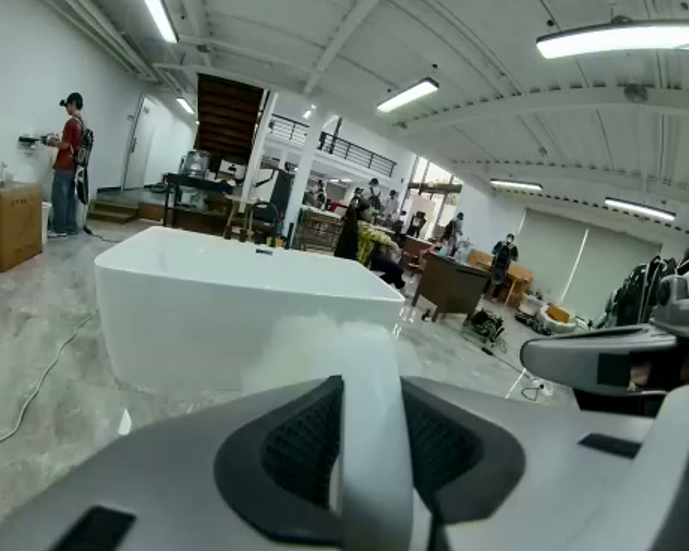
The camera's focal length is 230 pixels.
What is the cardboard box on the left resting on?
The floor
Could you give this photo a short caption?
People working in a spacious white workshop
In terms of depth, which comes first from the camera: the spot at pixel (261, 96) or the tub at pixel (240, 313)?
The tub at pixel (240, 313).
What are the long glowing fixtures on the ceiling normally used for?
Lighting the room
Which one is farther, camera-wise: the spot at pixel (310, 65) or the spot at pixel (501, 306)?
The spot at pixel (501, 306).
